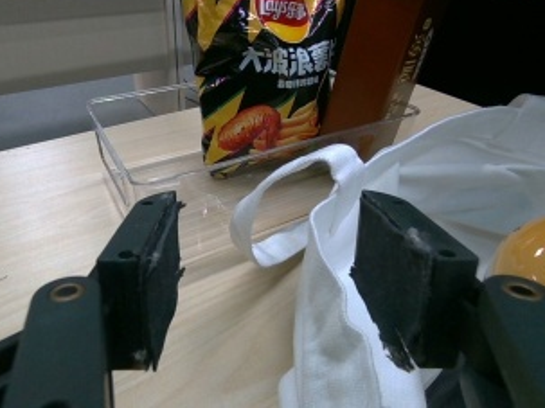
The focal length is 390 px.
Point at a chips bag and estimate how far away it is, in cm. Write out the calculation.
Location: (261, 20)
Opposite edges: (195, 70), (328, 70)
Size in the image = 328 − 195 = 133 px
Physical size ≈ 11.2 cm
Depth = focal length × physical size / size in the image = 390 × 11.2 / 133 = 32.8 cm
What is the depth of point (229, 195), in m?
0.278
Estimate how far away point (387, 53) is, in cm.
28.8
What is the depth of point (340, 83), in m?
0.321
